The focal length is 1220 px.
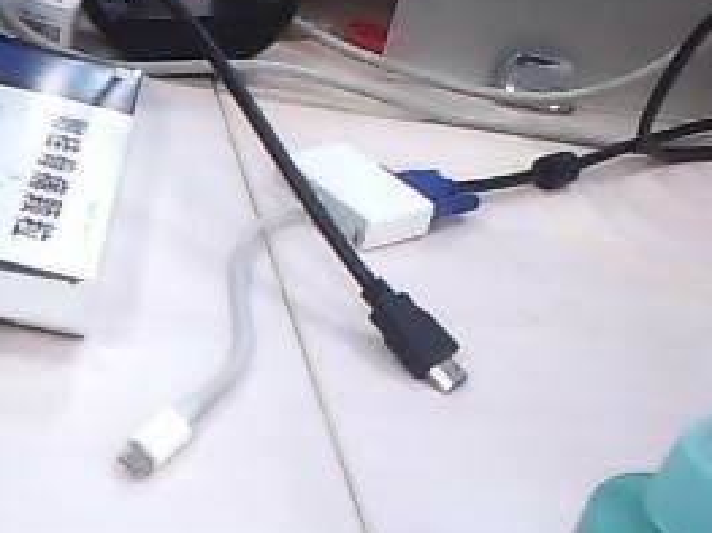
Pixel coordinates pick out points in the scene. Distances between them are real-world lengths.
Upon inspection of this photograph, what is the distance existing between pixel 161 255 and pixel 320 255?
0.221 ft

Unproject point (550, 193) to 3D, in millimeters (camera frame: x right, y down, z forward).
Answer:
(93, -35, 604)

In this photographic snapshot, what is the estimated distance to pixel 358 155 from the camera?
54.4cm

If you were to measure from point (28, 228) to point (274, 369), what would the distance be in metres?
0.095

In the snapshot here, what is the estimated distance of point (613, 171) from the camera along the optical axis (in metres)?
0.649

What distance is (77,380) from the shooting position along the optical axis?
0.374 metres

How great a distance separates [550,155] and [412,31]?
0.388 feet

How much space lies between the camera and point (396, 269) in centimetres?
49.5

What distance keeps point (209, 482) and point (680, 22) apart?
1.472 feet

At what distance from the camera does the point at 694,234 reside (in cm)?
60.4

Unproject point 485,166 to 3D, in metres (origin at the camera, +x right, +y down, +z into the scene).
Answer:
(0.063, -0.049, 0.614)

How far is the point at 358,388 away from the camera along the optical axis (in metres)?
0.413

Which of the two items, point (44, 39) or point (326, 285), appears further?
point (44, 39)

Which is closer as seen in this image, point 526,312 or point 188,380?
point 188,380

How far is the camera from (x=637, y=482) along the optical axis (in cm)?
26.7

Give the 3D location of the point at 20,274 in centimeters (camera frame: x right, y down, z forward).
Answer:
(-10.7, 0.2, 38.3)

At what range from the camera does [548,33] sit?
687 millimetres

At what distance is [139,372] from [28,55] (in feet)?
0.654

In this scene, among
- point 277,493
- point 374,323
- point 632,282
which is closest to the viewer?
point 277,493

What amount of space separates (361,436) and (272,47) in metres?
0.338

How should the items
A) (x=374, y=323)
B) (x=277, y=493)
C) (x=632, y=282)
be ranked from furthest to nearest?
(x=632, y=282) → (x=374, y=323) → (x=277, y=493)

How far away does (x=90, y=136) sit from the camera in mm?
470
